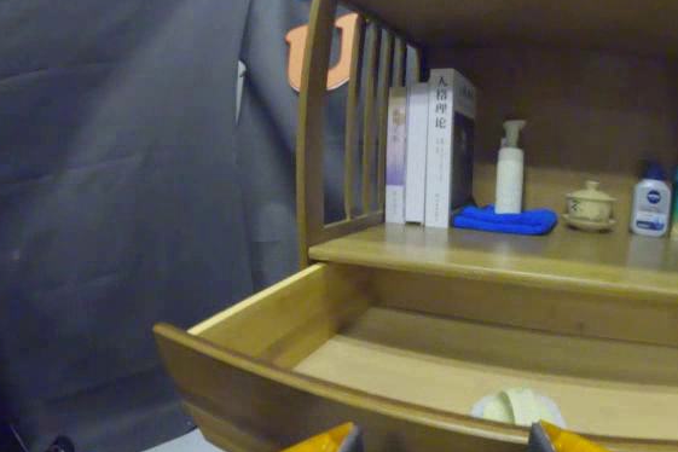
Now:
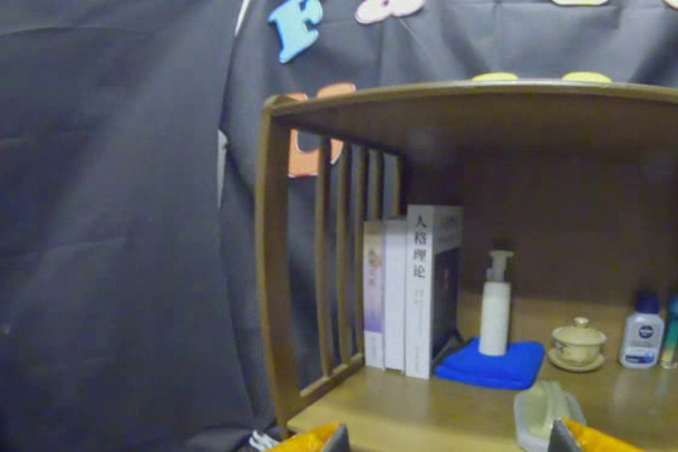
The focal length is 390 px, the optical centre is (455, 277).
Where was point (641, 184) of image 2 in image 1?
[638, 72]
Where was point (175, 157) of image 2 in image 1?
[197, 81]
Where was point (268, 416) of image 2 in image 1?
hidden
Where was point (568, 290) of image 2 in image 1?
[577, 162]
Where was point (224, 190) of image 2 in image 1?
[241, 111]
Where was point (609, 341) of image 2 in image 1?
[620, 205]
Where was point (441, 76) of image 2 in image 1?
hidden
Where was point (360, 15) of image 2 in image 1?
out of view
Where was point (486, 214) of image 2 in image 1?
[498, 95]
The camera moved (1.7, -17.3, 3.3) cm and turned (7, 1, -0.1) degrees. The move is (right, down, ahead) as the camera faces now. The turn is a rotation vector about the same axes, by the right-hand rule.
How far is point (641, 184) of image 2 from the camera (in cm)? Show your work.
Match in image 1: (638, 72)
Lens distortion: too large to triangulate
Estimated depth ≈ 54.6 cm
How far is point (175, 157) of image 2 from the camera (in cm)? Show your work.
Match in image 1: (197, 81)
Lens distortion: too large to triangulate
Estimated depth ≈ 82.9 cm
